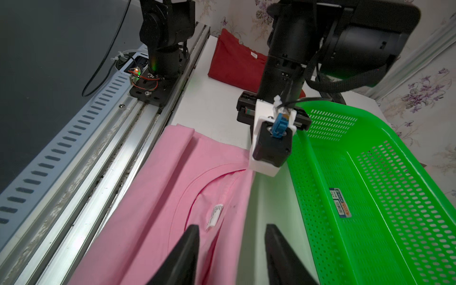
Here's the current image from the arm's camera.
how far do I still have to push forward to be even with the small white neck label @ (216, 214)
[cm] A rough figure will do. approximately 10 centimetres
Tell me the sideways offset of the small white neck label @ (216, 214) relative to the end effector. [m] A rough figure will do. 0.02 metres to the left
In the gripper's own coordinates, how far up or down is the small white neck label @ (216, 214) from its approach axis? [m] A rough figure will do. 0.10 metres down
